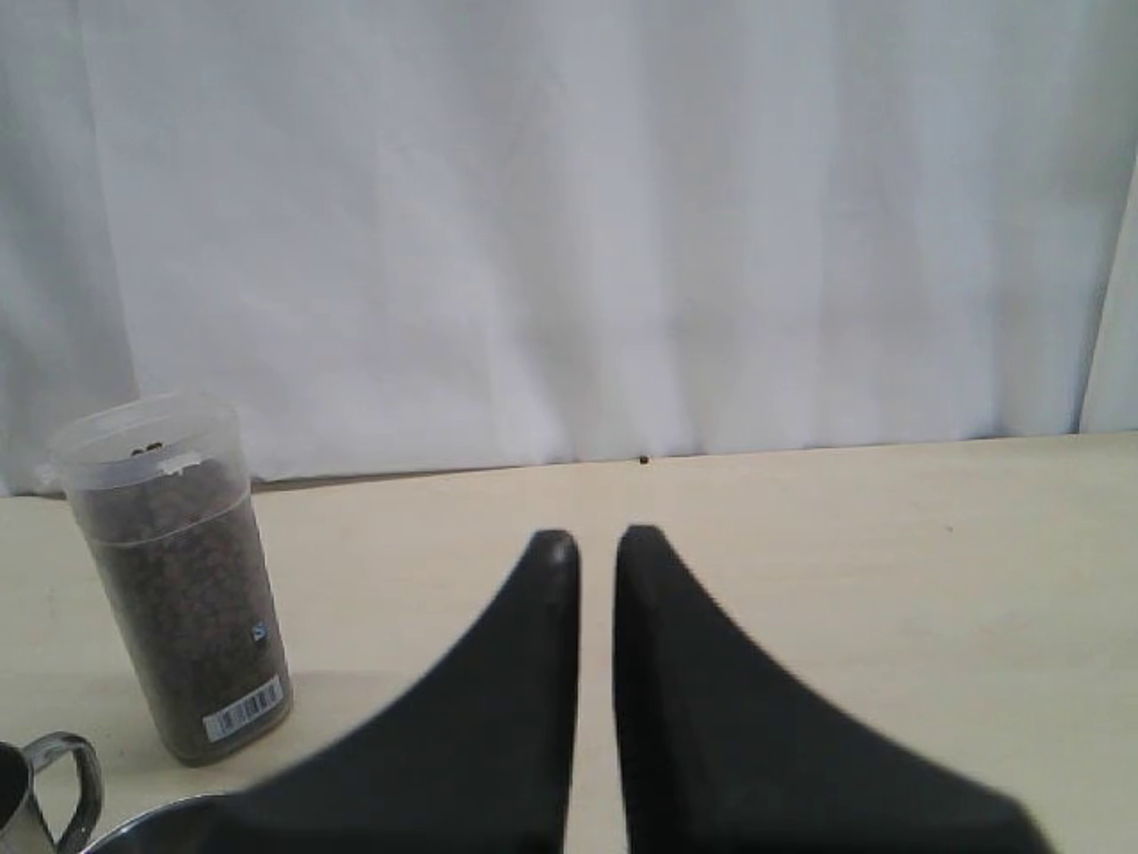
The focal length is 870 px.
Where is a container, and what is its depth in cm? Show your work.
Position in the image: (178, 570)
Edges: (129, 403), (252, 740)
Size in the image = √((252 − 129)² + (740 − 403)²) = 359 px
Real size ≈ 18.1 cm
Distance from the camera = focal length × real size / size in the image = 870 × 18.1 / 359 = 43.9 cm
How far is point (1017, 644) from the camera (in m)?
0.469
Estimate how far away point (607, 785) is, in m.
0.402
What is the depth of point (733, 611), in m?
0.519
